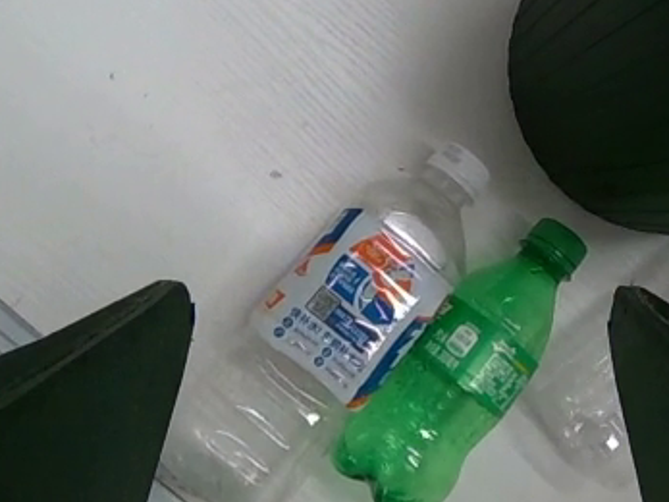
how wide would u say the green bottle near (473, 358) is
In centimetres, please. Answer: 5
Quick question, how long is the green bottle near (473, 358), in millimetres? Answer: 157
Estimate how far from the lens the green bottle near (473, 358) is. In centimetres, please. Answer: 35
